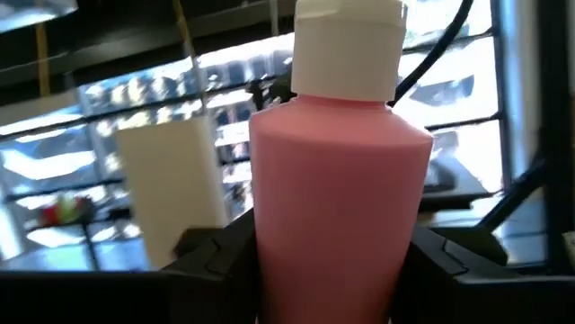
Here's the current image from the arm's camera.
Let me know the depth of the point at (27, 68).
The camera is 326.0 centimetres from the point at (27, 68).
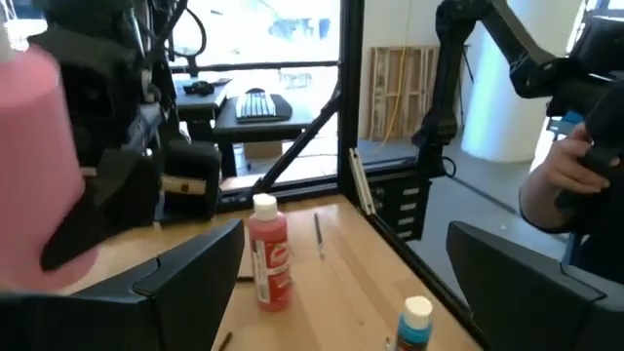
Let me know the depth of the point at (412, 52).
The camera is 326.9 centimetres from the point at (412, 52).
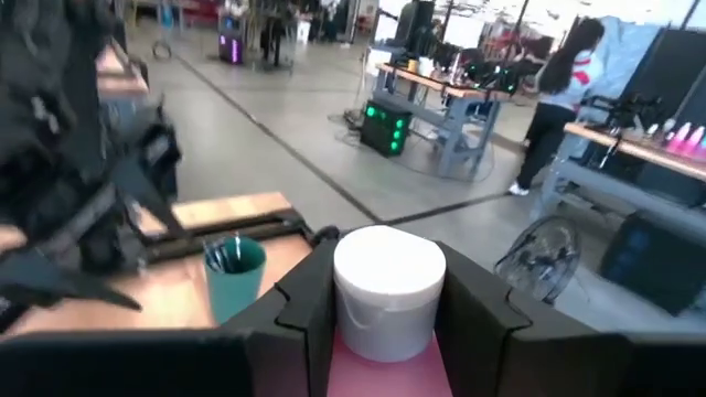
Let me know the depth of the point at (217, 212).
The camera is 80.4 centimetres from the point at (217, 212).
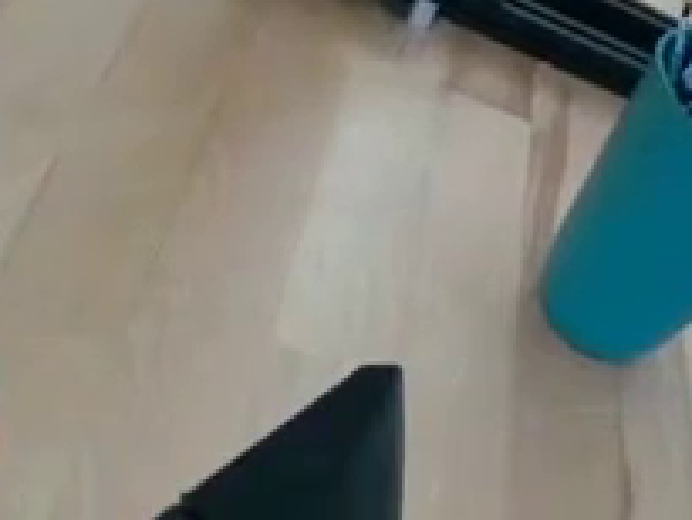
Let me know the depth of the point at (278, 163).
The camera is 45.7 centimetres from the point at (278, 163).
